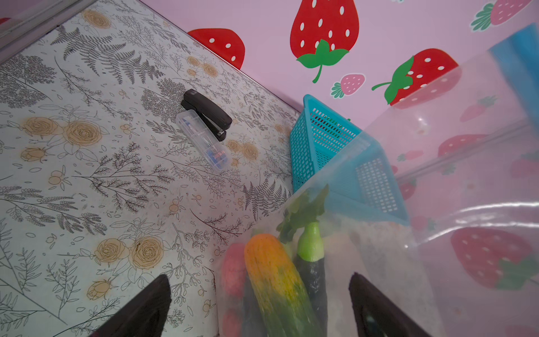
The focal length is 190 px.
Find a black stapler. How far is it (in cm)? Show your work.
Position in the image: (217, 121)
Opposite edges: (185, 91), (225, 129)
Apparent size = sqrt((225 - 185)^2 + (129 - 91)^2) = 55 px
Physical size ≈ 10.0 cm
Distance = focal length * physical size / apparent size = 190 * 10.0 / 55 = 34.5 cm
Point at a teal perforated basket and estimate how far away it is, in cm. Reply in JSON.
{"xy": [322, 131], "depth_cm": 55.3}
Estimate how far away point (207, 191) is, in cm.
33.5
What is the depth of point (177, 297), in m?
0.251
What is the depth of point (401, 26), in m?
0.458
